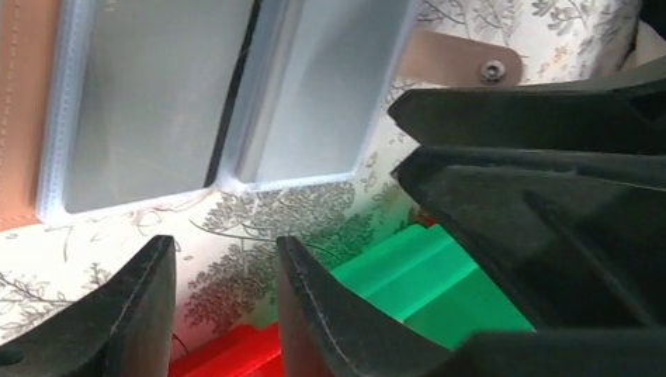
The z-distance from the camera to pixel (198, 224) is 215 millimeters.
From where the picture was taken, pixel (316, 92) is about 202 millimeters away.
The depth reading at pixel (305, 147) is 213 millimeters.
